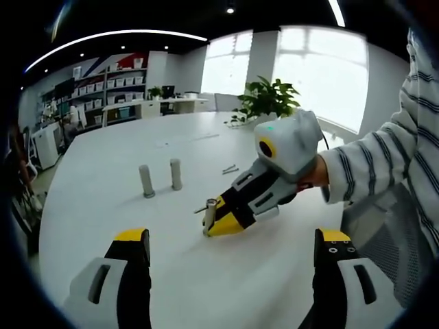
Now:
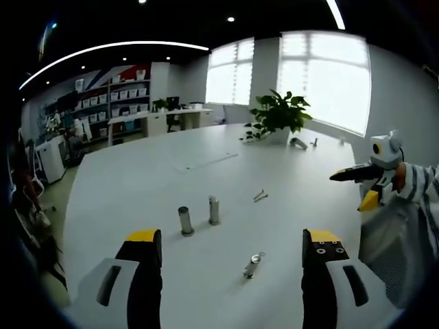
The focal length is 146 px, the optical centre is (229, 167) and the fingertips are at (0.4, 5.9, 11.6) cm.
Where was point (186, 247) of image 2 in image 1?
[145, 207]
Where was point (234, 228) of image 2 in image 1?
[195, 194]
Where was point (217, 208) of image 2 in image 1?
[177, 170]
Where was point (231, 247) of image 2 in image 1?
[187, 209]
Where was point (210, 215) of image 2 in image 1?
[172, 180]
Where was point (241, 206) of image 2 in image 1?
[208, 176]
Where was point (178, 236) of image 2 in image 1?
[139, 198]
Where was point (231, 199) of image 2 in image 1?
[200, 170]
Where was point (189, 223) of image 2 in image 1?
[150, 185]
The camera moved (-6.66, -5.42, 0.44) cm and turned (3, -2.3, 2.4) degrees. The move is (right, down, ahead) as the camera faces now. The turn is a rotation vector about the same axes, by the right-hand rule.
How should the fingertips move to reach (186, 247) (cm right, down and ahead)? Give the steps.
Match in image 1: (145, 207)
Lens distortion: too large to triangulate
Depth by eye ≈ 23.5 cm
Right of the camera ≈ -8.0 cm
Down from the camera ≈ 14.9 cm
Offset = (right, down, depth) - fingertips = (-8.0, 14.9, 23.5) - (0.4, 5.9, 11.6) = (-8.4, 9.0, 11.9) cm
Between the fingers? no
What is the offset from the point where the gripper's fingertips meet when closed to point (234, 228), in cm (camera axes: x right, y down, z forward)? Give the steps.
Match in image 1: (195, 194)
Lens distortion: small
With the camera's turn undone = (195, 194) rotated by (-3, 2.3, -2.4) degrees = (202, 203)
Shift in x = 202 - 234 = -32 px
Pixels from centre = 202 - 229 = -27 px
Depth = (focal length × move right - pixels from centre × move ahead) / shift = (146 × (-6.66) - (-27) × 0.44) / (-32) = (-972.36 - (-11.88)) / (-32) = -960.48 / (-32) = 30.0 cm
Right of the camera ≈ 1.2 cm
Down from the camera ≈ 13.3 cm
Offset = (right, down, depth) - fingertips = (1.2, 13.3, 30.0) - (0.4, 5.9, 11.6) = (0.8, 7.4, 18.4) cm
Between the fingers? no
